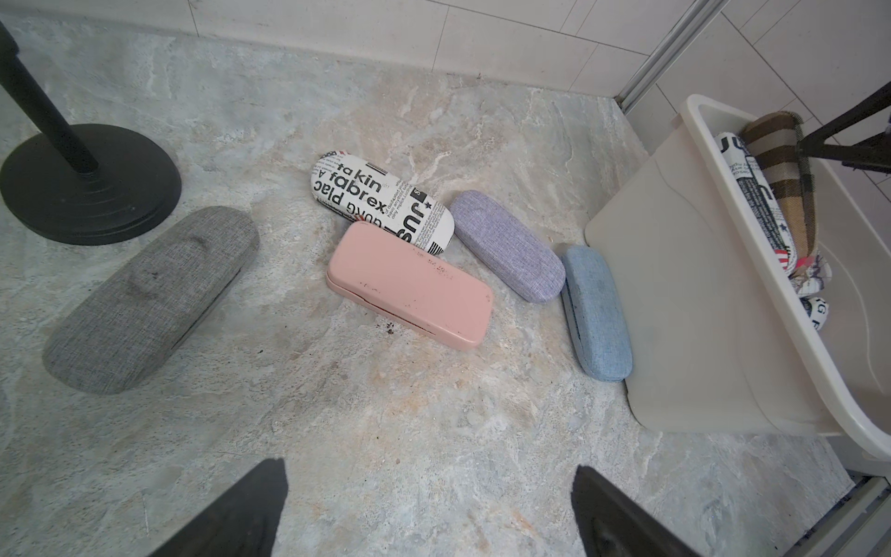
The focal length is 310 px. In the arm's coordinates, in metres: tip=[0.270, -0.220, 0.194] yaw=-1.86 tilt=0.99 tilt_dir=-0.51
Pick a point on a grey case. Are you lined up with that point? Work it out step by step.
Grey case: pixel (150, 299)
Where the gripper would land if lowered vertically: (360, 469)
Error right in the image ≈ -0.163 m
Error up in the image ≈ 0.101 m
Image right, in the arm's axes = (cos(yaw), sin(yaw)) = (cos(-1.86), sin(-1.86)) = (-0.285, -0.958)
Image up, in the arm's axes = (-sin(yaw), cos(yaw)) = (0.958, -0.285)
Move = error right × image right + error up × image up = -0.163 × (-0.285, -0.958) + 0.101 × (0.958, -0.285) = (0.143, 0.127) m
New position = tip + move = (0.270, -0.220) + (0.143, 0.127) = (0.413, -0.093) m
Distance to move = √(0.143² + 0.127²) = 0.191 m
Lined up (within 0.02 m)? 0.191 ≥ 0.02, so no
